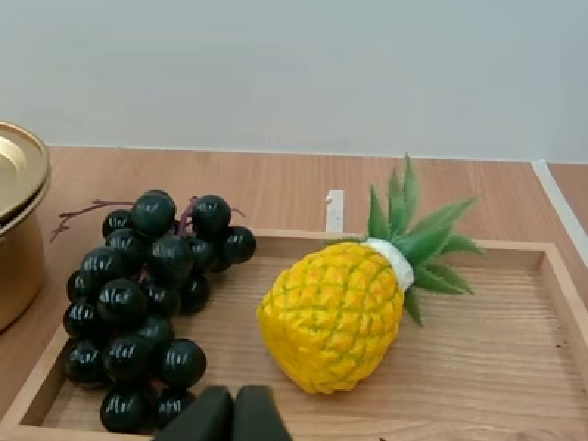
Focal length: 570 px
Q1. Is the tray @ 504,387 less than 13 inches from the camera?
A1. Yes

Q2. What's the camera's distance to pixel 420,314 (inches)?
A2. Roughly 11.9 inches from the viewpoint.

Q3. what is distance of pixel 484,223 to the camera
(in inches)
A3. Close to 15.5 inches.

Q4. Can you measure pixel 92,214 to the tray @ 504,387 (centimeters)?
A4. About 29.6 centimeters, straight-line.

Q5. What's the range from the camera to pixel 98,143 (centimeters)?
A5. I'd estimate 49.9 centimeters.

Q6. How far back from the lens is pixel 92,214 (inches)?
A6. About 16.1 inches from the camera.

